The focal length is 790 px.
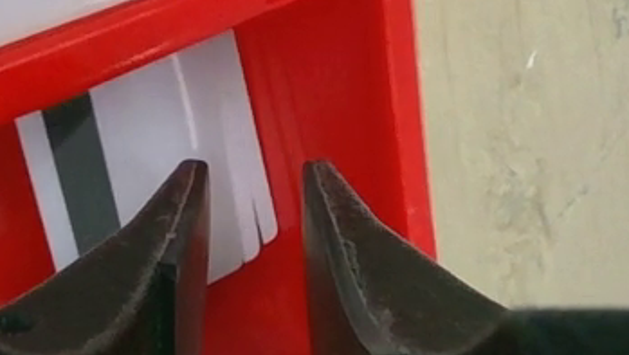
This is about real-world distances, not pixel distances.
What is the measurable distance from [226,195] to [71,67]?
0.356 ft

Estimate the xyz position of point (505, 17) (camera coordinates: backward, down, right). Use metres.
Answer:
(-0.318, -0.065, 0.077)

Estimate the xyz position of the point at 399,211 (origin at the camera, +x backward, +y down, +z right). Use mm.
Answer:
(-191, 8, 20)

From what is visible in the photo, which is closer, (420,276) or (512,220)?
(420,276)

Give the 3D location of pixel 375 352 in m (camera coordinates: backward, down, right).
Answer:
(-0.067, 0.014, 0.005)

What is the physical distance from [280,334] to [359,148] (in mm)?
57

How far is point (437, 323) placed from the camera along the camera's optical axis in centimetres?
7.6

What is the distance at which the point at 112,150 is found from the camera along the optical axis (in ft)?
0.690

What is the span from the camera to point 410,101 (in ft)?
0.587

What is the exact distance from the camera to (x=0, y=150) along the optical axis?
199 millimetres

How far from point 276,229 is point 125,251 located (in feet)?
0.471

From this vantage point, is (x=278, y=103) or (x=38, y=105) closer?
(x=38, y=105)

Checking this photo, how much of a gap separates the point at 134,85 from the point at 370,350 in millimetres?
149

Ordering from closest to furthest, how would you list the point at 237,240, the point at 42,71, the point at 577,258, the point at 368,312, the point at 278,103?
the point at 368,312 → the point at 42,71 → the point at 278,103 → the point at 237,240 → the point at 577,258

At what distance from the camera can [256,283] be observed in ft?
0.757

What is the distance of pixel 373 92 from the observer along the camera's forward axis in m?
0.178

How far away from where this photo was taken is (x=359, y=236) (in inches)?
4.11

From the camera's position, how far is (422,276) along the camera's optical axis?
92mm

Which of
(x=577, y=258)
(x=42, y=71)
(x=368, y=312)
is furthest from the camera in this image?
(x=577, y=258)

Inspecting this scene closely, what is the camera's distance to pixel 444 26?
29.6 centimetres

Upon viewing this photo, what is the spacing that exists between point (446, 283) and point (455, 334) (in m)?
0.015

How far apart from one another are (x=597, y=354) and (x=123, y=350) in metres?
0.044

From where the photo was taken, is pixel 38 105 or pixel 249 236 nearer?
pixel 38 105
